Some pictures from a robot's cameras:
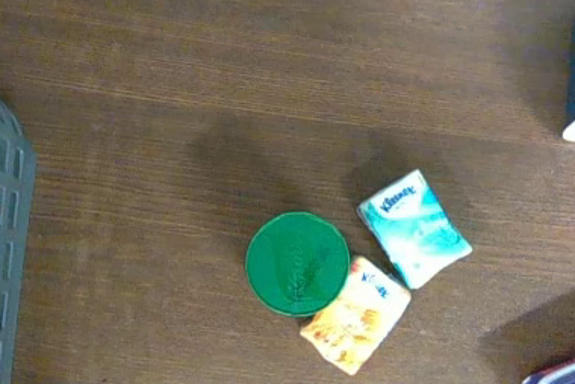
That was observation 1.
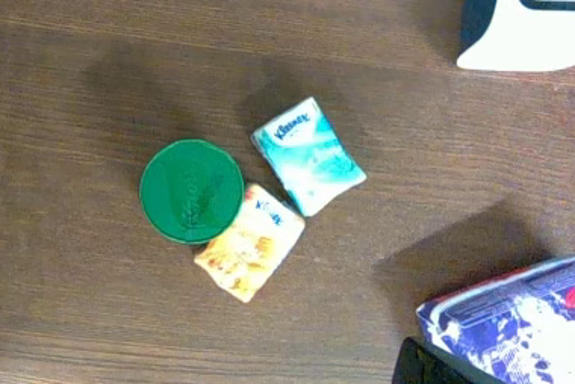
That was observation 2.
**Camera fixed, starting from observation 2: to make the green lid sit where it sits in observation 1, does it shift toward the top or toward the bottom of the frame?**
toward the bottom

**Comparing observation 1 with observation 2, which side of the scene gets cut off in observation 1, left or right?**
right

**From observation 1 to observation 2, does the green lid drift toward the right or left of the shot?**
left

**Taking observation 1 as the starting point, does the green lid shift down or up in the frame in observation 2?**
up

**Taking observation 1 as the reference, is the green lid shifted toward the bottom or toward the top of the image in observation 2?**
toward the top

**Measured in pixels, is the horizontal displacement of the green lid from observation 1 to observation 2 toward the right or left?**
left

